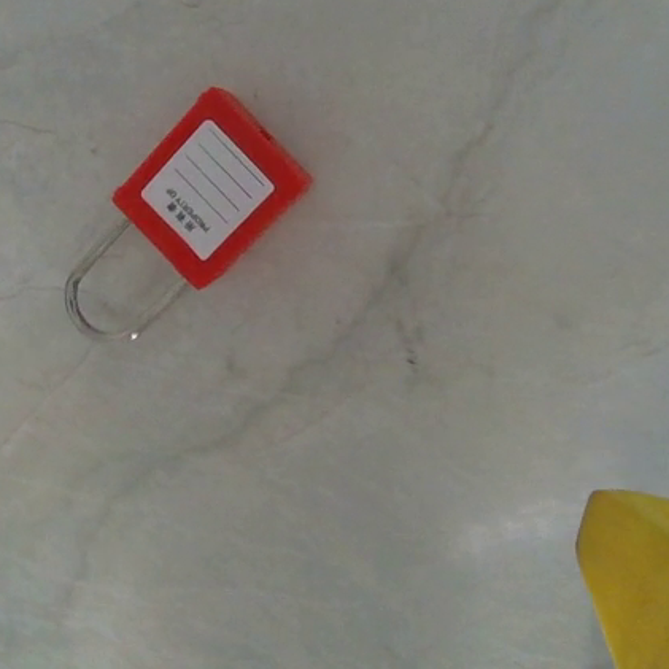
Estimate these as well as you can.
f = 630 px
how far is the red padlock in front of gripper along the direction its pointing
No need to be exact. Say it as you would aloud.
ten centimetres
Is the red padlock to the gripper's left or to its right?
left
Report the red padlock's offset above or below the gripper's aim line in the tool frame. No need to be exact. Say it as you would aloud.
up two centimetres
